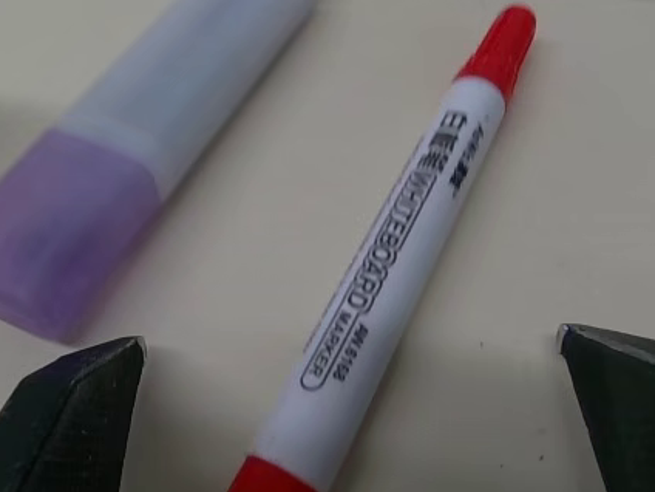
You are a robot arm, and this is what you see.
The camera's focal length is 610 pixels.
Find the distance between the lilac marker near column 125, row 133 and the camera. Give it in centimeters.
Roughly 11.8cm.

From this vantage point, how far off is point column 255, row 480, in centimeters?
Roughly 8.9cm.

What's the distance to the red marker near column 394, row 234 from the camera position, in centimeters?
Roughly 11.4cm.

